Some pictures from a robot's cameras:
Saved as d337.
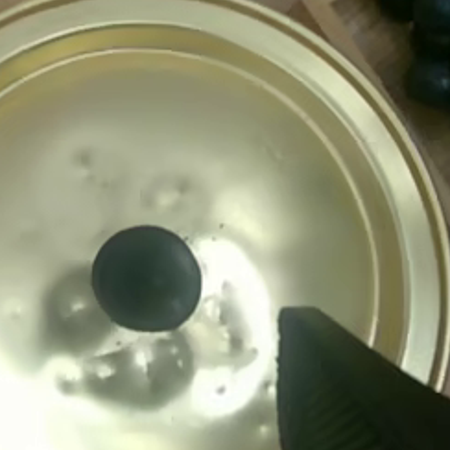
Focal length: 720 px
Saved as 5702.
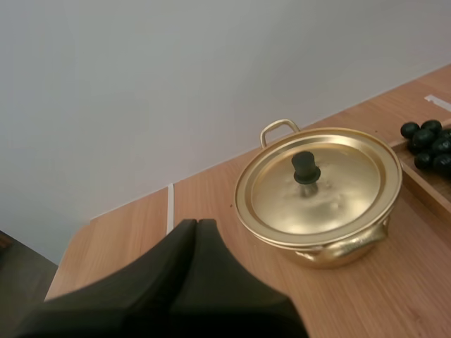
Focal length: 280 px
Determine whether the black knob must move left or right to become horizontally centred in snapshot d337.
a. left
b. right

b.

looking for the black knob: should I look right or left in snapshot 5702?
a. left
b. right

b.

